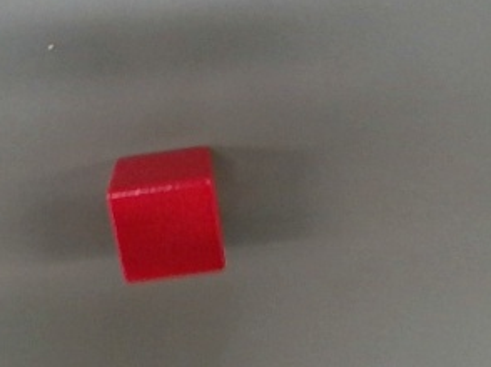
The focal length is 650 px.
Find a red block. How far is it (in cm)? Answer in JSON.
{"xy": [167, 216], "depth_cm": 29.8}
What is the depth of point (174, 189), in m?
0.294
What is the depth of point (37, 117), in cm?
33.0
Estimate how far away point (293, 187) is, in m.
0.346
